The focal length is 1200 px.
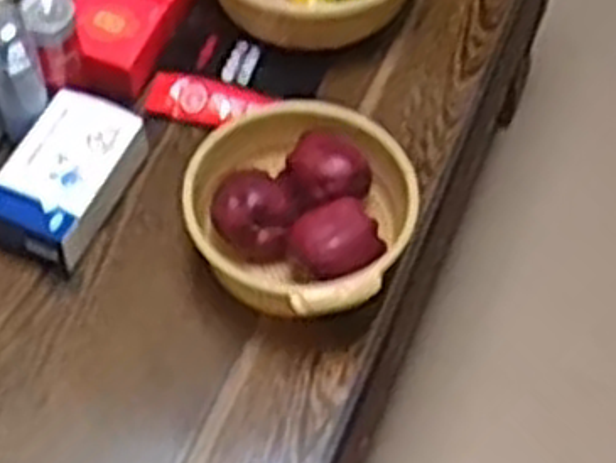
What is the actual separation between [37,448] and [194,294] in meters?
0.208

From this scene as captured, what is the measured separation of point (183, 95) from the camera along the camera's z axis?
1219 mm

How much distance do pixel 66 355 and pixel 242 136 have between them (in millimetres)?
257

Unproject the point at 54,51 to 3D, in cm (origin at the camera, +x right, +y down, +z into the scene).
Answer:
(-24.3, -17.3, 113.7)

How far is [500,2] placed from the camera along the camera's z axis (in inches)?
53.78

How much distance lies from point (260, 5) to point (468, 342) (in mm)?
749

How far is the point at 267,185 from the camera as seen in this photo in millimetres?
1073

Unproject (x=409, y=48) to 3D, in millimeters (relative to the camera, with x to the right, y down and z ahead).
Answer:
(108, -198, 1305)

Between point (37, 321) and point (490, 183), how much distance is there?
0.986 meters

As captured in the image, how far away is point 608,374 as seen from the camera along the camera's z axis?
1.866 m

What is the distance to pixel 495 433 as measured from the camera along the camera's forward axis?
5.953 ft

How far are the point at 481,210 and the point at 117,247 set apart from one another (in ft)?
2.787

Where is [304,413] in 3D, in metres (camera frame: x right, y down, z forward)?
(-0.004, 0.156, 1.039)

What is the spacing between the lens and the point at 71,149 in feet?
3.686

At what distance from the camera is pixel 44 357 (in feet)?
3.505

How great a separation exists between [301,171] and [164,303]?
0.177 m

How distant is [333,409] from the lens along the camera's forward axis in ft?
3.404

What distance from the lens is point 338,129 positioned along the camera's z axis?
1.114m
